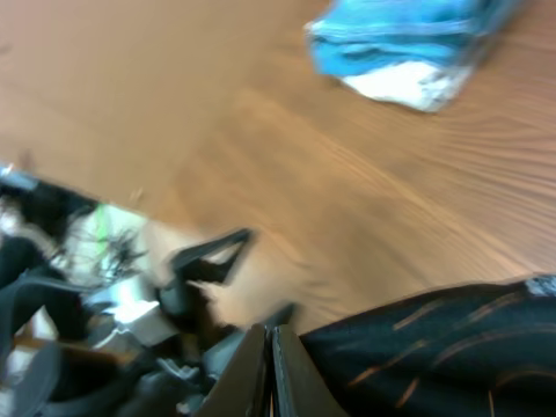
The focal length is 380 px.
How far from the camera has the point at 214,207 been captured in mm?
718

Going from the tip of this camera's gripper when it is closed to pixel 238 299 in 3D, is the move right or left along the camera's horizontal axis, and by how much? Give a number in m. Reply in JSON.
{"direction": "left", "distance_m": 0.060}

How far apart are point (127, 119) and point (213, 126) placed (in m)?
0.183

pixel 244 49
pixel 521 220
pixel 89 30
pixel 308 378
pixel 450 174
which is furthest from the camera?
pixel 244 49

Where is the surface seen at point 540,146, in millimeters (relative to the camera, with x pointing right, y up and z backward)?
(268, 63, -386)

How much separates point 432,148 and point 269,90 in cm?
39.2

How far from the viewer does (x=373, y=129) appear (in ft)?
1.766

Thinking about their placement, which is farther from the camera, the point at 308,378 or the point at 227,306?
the point at 227,306

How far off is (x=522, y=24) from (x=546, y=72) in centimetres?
8.1

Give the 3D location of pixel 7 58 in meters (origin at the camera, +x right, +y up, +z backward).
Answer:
(-0.462, 0.256, -0.624)

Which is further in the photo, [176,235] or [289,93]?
[176,235]

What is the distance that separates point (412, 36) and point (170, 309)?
0.412m

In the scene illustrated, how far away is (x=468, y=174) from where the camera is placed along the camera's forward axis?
424 millimetres

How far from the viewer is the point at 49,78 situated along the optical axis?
26.25 inches

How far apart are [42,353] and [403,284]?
355mm

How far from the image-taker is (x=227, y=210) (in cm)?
69.0

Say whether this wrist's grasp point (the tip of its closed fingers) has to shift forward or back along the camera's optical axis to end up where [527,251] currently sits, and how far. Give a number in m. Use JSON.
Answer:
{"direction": "forward", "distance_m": 0.263}

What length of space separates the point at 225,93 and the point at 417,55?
0.474 m

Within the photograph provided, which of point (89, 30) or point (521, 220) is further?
point (89, 30)

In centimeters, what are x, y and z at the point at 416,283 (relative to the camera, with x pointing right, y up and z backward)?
(15.1, -8.2, -41.4)

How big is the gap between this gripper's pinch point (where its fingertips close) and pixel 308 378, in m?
0.031

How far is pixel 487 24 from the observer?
41.7 centimetres

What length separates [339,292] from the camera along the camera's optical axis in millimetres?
470

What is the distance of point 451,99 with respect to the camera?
475 mm

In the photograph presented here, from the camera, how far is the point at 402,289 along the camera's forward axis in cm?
42.1

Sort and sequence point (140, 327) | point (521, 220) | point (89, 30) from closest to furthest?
point (140, 327), point (521, 220), point (89, 30)

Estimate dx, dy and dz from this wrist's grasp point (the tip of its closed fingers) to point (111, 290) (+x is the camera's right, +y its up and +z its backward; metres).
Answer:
(-0.125, -0.028, -0.190)
